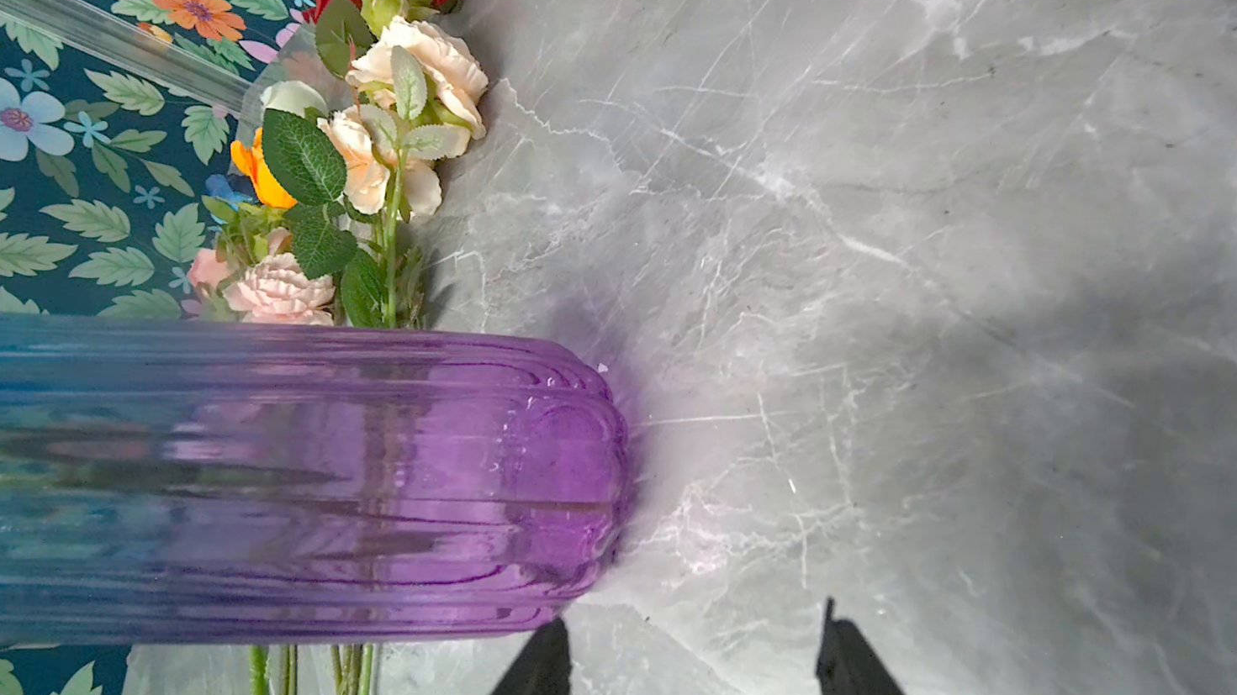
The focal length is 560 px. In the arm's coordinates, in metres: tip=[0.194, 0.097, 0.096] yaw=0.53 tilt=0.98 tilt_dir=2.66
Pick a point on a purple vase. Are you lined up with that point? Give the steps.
Purple vase: pixel (106, 481)
Where the gripper would land, going straight down: (875, 596)
Offset right in the picture ≈ -0.154 m
Offset up in the picture ≈ 0.030 m
Picture right, in the arm's axes = (cos(yaw), sin(yaw)) = (cos(0.53), sin(0.53)) = (0.863, 0.506)
Picture up, in the arm's axes = (-sin(yaw), cos(yaw)) = (-0.506, 0.863)
Move = offset right × picture right + offset up × picture up = -0.154 × (0.863, 0.506) + 0.030 × (-0.506, 0.863) = (-0.148, -0.052) m
Target = tip + move = (0.194, 0.097) + (-0.148, -0.052) = (0.046, 0.045) m
Distance to move = √((-0.148)² + (-0.052)²) = 0.157 m
Lined up (within 0.02 m)? 0.157 ≥ 0.02, so no
